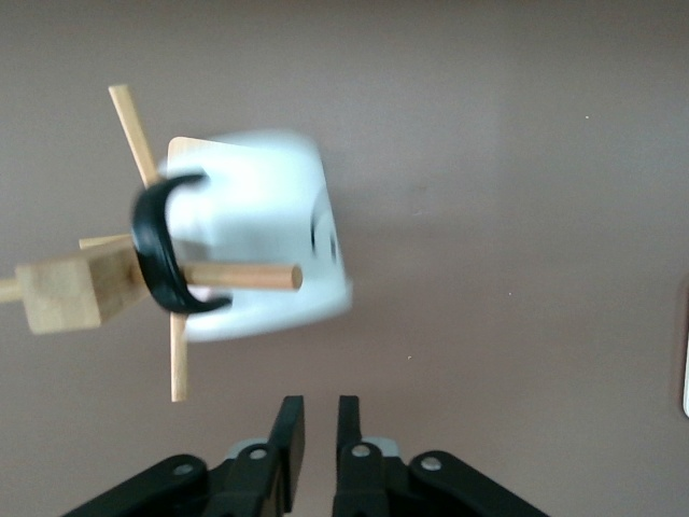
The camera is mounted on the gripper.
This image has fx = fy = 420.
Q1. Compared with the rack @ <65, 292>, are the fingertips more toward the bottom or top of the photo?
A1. Bottom.

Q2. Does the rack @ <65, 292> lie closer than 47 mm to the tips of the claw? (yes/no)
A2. No.

